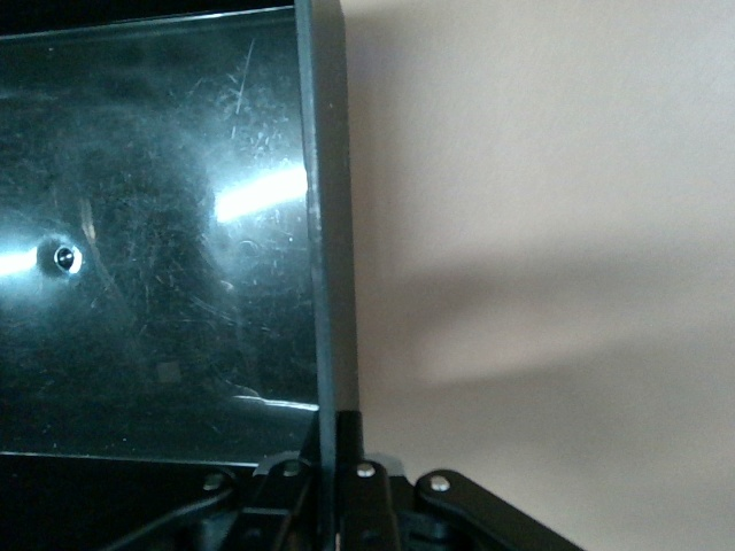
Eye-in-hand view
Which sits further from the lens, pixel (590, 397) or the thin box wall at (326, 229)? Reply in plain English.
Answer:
Between the thin box wall at (326, 229) and pixel (590, 397), the greater distance from the camera belongs to pixel (590, 397).
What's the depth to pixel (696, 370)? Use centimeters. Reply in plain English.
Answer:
From the lens, pixel (696, 370) is about 20.9 centimeters away.
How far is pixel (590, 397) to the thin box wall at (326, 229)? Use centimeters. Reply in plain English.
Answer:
The thin box wall at (326, 229) lies at a distance from pixel (590, 397) of about 16.8 centimeters.
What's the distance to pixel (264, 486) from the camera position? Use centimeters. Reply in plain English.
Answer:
Relative to the camera, pixel (264, 486) sits at a depth of 11.2 centimeters.
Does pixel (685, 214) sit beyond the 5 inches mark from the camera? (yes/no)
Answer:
Yes
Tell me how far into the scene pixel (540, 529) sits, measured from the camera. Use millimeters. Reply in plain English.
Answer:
Pixel (540, 529) sits 95 millimeters from the camera.
